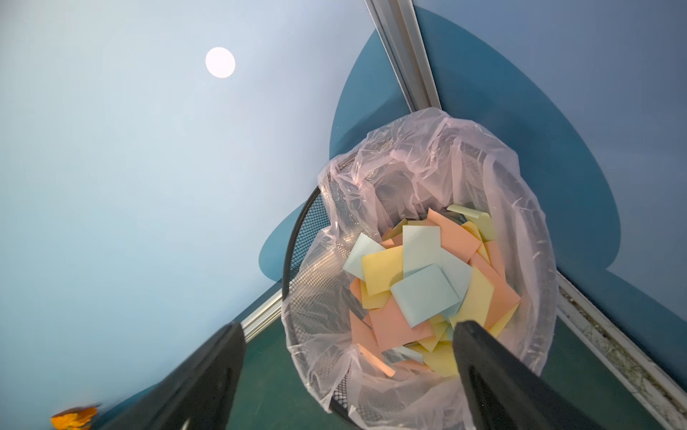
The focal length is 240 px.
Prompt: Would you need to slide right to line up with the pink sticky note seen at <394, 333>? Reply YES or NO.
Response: YES

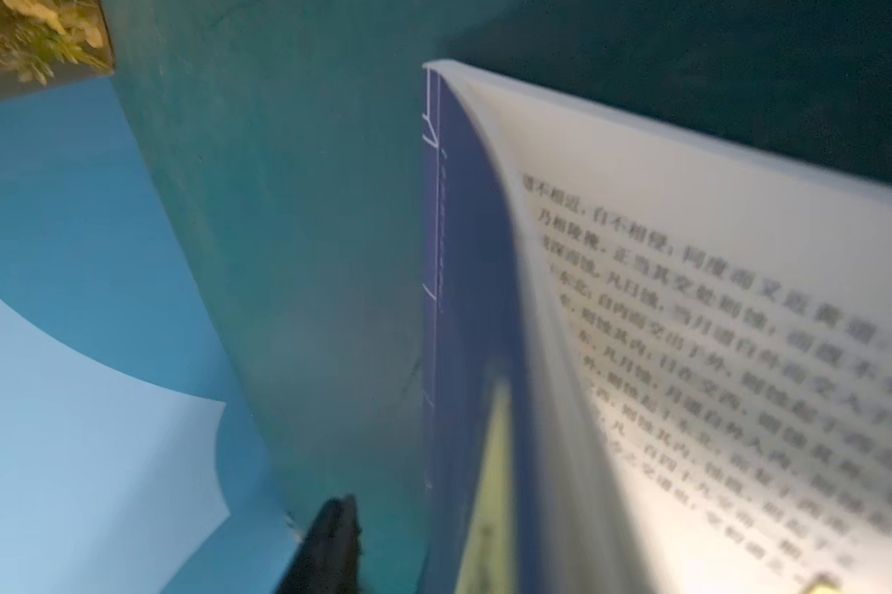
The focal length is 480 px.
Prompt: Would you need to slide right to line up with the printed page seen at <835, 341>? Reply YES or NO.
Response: YES

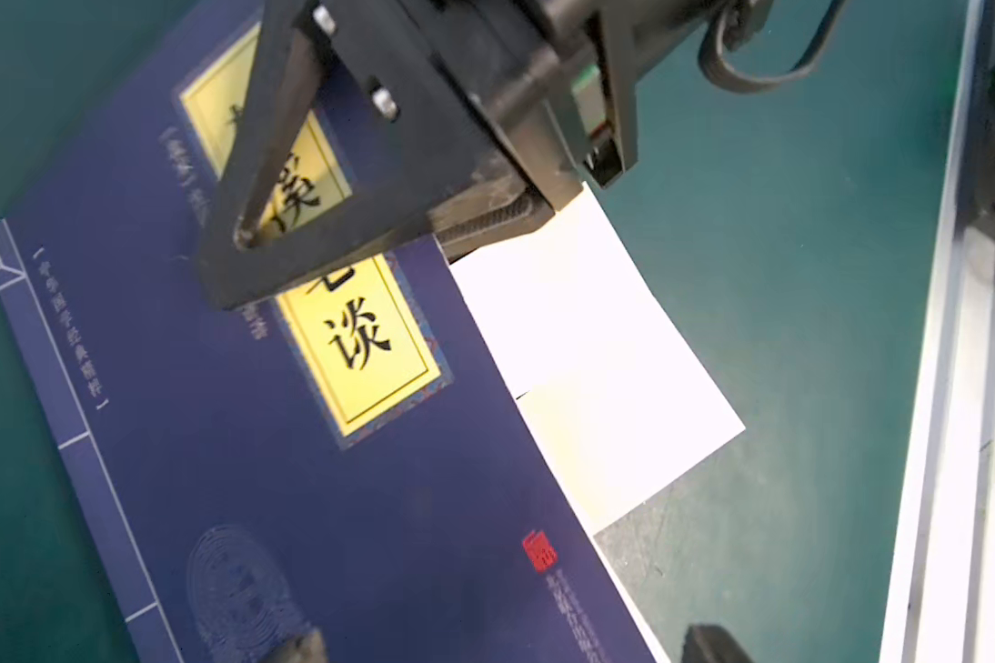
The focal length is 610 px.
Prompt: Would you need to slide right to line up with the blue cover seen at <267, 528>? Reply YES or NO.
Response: NO

